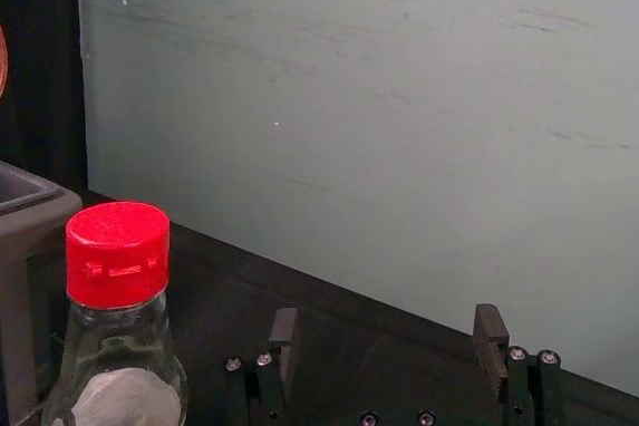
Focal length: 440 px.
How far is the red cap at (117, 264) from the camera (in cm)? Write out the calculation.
True size ≈ 3.3 cm
Endpoints: (117, 202), (117, 307)
Apparent size = 307 - 202 = 105 px
Depth = focal length · true size / apparent size = 440 · 3.3 / 105 = 13.8 cm
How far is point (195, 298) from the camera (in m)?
0.363
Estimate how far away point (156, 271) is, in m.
0.137
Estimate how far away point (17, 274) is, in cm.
14.7
